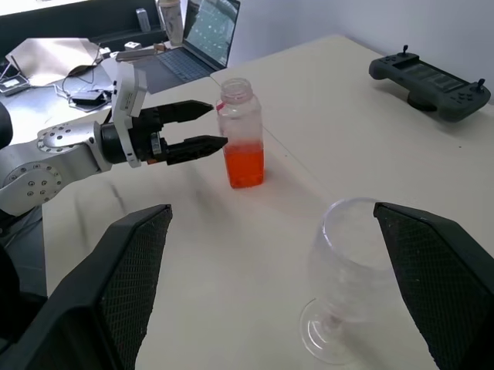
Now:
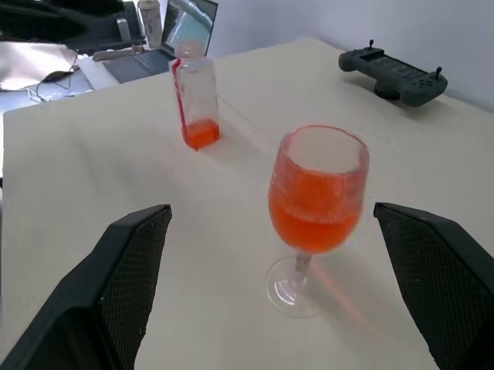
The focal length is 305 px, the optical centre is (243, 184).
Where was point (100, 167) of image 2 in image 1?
[131, 192]
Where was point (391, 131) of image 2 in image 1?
[427, 149]
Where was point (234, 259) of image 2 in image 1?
[266, 297]
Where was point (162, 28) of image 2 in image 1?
[183, 26]
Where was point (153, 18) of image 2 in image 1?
[174, 15]
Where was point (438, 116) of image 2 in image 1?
[478, 130]
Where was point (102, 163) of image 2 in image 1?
[133, 187]
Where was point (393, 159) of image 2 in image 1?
[428, 183]
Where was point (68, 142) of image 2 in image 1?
hidden
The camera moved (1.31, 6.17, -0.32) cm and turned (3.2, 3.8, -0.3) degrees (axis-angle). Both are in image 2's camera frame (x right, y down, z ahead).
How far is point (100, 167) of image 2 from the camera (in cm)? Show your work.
Same point in image 1: (131, 192)
Lens distortion: small
Corrected for the turn = (131, 192) rotated by (-3.2, -3.8, 0.3) degrees = (107, 209)
Shift in y = 209 - 167 = 42 px
Pixels from centre = 209 - 184 = 25 px
Depth = (focal length * move down - pixels from centre * move ahead) / shift = (305 * 6.17 - 25 * (-0.32)) / 42 = (1881.85 - (-8)) / 42 = 1889.85 / 42 = 45.0 cm
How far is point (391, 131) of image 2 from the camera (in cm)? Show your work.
Same point in image 1: (427, 149)
Lens distortion: small
Corrected for the turn = (427, 149) rotated by (-3.2, -3.8, 0.3) degrees = (400, 168)
Shift in y = 168 - 131 = 37 px
Pixels from centre = 168 - 184 = -16 px
Depth = (focal length * move down - pixels from centre * move ahead) / shift = (305 * 6.17 - (-16) * (-0.32)) / 37 = (1881.85 - 5.12) / 37 = 1876.73 / 37 = 50.7 cm
